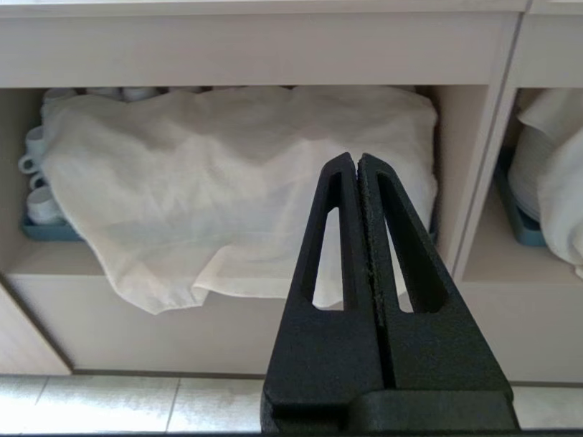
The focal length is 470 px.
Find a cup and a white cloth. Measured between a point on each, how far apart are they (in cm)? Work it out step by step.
Cup: at (44, 209), depth ≈ 87.8 cm
White cloth: at (181, 170), depth ≈ 80.3 cm
Offset across the image ≈ 28.9 cm
Depth offset = 87.8 − 80.3 = 7.5 cm
Straight-line distance = √(offset across the image² + depth offset²) = √(28.9² + 7.5²) = 29.9 cm
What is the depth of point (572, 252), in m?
0.825
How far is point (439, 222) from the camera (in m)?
0.824
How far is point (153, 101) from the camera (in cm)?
87.3
